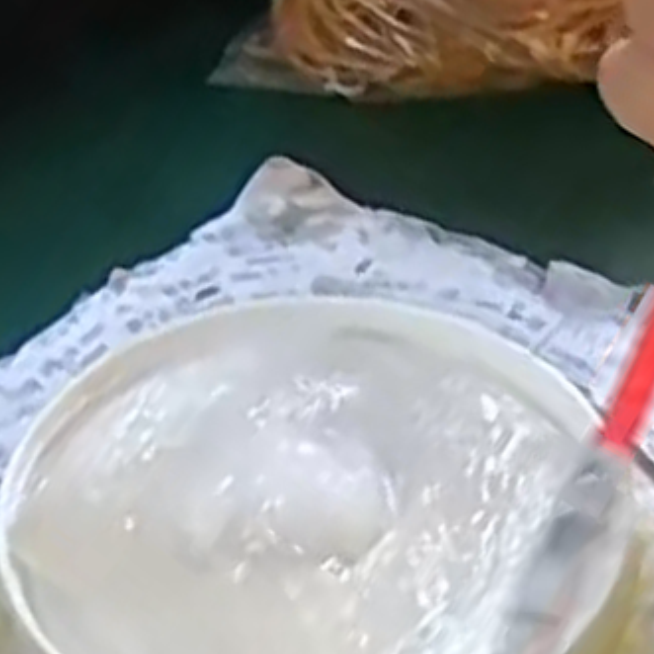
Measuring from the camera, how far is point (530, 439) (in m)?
0.30

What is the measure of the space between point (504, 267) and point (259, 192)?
6.7 cm

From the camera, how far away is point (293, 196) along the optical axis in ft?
1.24

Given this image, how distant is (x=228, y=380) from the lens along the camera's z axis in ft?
1.02

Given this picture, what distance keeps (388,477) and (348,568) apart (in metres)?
0.02

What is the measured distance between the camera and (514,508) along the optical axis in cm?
28.3

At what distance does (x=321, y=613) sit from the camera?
267mm

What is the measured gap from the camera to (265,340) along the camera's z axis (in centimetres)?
32.1

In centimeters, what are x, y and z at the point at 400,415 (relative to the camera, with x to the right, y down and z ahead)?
(1.6, 1.9, 30.5)

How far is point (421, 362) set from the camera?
0.32 m

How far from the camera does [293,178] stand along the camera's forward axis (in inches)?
14.92

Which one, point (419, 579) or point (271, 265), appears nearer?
point (419, 579)

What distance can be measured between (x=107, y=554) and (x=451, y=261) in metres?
0.13

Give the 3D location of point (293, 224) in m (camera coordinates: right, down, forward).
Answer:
(-0.009, -0.027, 0.375)

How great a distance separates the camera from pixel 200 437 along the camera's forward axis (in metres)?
0.30

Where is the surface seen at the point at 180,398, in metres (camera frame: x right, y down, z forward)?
(-0.031, 0.015, 0.309)

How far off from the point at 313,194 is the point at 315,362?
0.250 ft

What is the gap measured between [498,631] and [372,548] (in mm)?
32

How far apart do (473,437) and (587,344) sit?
0.06 meters
